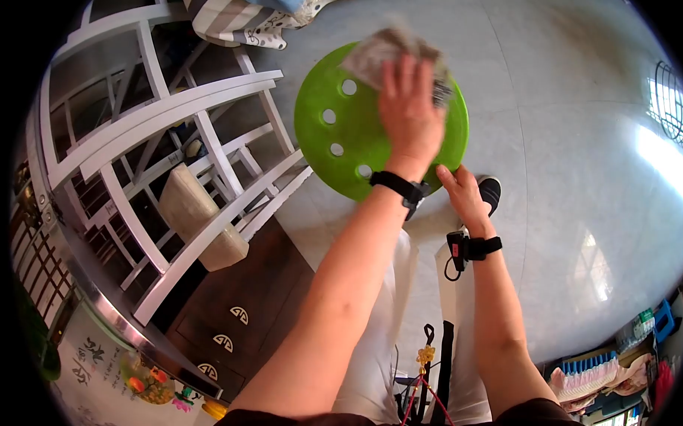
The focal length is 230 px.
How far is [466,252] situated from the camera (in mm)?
335

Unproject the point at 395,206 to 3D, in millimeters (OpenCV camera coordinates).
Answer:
(67, -8, 281)

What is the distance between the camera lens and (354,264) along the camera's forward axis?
10.52 inches

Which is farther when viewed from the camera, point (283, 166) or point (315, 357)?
point (283, 166)

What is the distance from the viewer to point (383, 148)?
38.6cm

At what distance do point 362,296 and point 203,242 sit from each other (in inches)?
12.78

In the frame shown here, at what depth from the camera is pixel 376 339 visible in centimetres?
39.0

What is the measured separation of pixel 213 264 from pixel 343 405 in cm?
51.9

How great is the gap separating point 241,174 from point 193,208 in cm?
50.2

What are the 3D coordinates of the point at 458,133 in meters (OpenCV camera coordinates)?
(0.184, -0.132, 0.319)

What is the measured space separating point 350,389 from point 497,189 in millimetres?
679

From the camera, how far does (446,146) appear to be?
334 millimetres

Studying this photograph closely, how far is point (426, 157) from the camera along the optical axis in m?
0.282

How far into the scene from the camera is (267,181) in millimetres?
603

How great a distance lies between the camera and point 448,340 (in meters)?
0.384

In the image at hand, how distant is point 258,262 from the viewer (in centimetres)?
86.7

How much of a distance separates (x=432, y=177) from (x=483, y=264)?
0.174 meters

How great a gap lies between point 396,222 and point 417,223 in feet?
2.027

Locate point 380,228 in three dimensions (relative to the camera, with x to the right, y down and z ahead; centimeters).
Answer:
(4.8, 1.9, 27.9)
